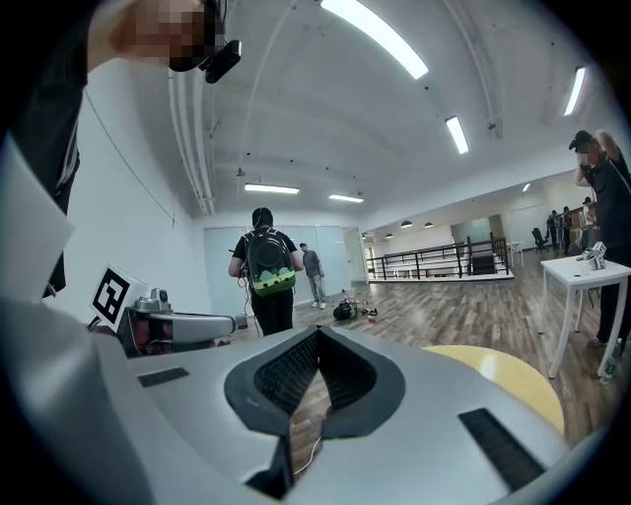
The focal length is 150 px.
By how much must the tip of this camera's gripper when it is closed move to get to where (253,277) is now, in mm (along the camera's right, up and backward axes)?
(-404, -94, -793)

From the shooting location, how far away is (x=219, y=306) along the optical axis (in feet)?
10.207

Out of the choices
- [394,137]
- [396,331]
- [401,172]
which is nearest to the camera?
[396,331]

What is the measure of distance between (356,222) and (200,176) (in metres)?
5.233

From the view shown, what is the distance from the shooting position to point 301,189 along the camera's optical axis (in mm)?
4485

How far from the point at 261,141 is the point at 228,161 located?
0.857 meters

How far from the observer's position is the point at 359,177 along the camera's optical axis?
4417 millimetres

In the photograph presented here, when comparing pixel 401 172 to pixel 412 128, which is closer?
pixel 412 128

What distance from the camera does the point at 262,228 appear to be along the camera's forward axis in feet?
4.070

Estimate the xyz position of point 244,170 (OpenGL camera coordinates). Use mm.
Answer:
(-1756, 1994, -3028)

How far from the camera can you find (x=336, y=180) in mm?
4240

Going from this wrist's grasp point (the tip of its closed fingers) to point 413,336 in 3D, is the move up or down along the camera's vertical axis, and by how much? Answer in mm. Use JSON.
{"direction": "down", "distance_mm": 1002}

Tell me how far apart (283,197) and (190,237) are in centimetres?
270.2

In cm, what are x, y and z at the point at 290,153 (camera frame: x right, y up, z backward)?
(-66.1, 237.9, -307.7)

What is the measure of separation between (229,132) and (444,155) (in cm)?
514.8

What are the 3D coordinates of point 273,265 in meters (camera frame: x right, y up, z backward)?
(-0.286, -0.072, -0.925)

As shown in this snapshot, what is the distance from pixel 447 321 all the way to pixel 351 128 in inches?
151.81

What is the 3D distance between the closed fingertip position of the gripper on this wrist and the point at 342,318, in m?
2.774

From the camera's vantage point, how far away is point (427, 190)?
3.680 m

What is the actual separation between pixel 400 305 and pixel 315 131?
13.062 ft

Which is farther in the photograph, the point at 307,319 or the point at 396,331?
the point at 307,319

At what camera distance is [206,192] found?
227.9 centimetres

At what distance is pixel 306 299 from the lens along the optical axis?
434.2 centimetres

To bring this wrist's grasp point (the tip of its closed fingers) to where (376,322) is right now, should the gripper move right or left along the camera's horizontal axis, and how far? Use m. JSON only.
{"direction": "right", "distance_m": 0.973}

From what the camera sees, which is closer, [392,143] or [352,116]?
[352,116]

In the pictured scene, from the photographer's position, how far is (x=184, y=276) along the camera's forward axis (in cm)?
219.8

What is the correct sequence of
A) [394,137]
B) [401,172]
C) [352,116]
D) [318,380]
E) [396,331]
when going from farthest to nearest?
[401,172], [394,137], [352,116], [396,331], [318,380]
